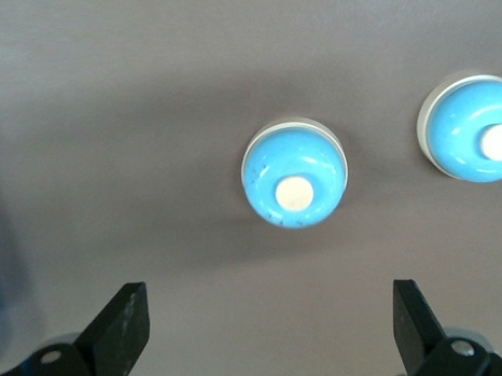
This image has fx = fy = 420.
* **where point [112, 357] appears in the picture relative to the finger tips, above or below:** below
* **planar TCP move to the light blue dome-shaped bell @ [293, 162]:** 0.009 meters to the right, then 0.040 meters up
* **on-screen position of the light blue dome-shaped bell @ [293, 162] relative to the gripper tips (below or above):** above
